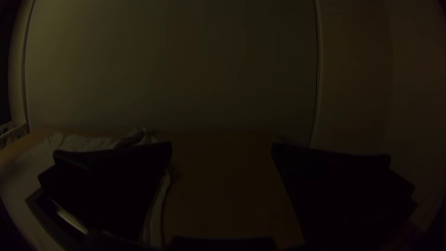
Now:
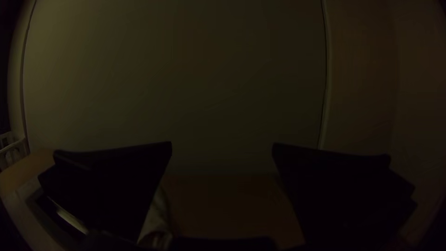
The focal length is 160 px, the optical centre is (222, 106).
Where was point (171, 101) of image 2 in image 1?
[173, 59]
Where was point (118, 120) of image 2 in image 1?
[121, 82]
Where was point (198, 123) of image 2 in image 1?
[198, 79]
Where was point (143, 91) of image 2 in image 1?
[147, 52]
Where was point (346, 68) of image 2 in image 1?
[336, 34]
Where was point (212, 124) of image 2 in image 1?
[211, 80]
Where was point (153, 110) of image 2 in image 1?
[155, 69]
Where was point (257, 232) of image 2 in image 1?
[261, 173]
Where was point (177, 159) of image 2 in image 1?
[178, 116]
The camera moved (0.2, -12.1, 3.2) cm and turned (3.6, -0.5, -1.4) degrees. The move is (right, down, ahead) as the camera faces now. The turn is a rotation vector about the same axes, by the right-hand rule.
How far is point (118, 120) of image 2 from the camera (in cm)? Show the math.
Match in image 1: (121, 82)
Lens distortion: too large to triangulate
Estimated depth ≈ 50.3 cm
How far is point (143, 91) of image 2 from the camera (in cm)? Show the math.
Match in image 1: (147, 52)
Lens distortion: too large to triangulate
Estimated depth ≈ 50.4 cm
